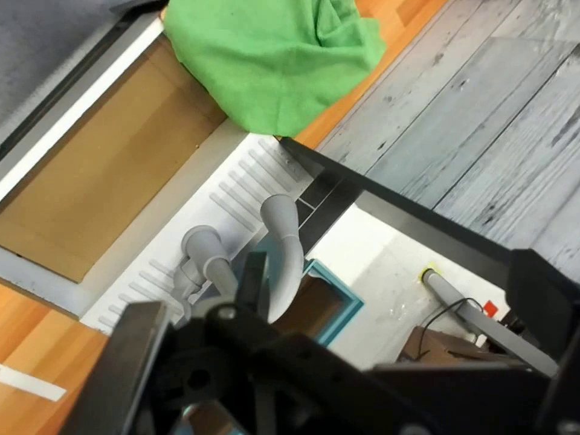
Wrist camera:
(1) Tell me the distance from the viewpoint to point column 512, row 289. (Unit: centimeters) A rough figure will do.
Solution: 15 cm
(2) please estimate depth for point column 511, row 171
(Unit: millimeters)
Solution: 397 mm
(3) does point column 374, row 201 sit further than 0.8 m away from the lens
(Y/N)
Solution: N
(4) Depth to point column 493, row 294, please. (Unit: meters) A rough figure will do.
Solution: 1.83 m
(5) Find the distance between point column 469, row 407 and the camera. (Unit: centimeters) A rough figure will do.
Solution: 8 cm
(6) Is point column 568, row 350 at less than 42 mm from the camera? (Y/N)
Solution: N
